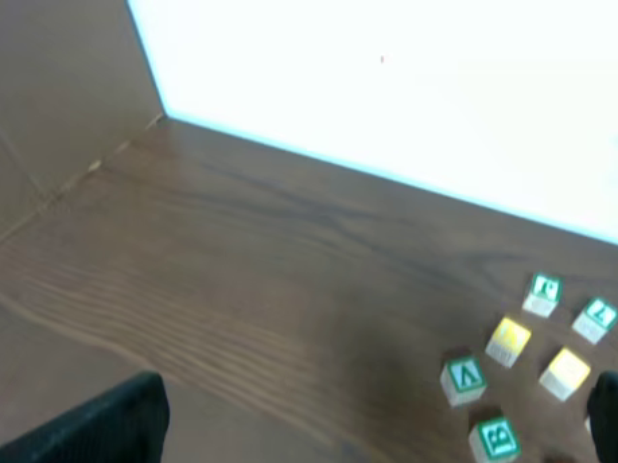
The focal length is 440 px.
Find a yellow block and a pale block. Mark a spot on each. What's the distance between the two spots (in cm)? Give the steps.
Yellow block: pixel (570, 369), depth ≈ 40.8 cm
Pale block: pixel (510, 337), depth ≈ 42.7 cm
Offset in the image plane ≈ 5.7 cm
Depth offset = 42.7 − 40.8 = 1.9 cm
Total distance = √(offset in the image plane² + depth offset²) = √(5.7² + 1.9²) = 6.0 cm
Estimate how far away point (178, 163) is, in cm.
61.1
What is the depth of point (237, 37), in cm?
54.6
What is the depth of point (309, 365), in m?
0.427
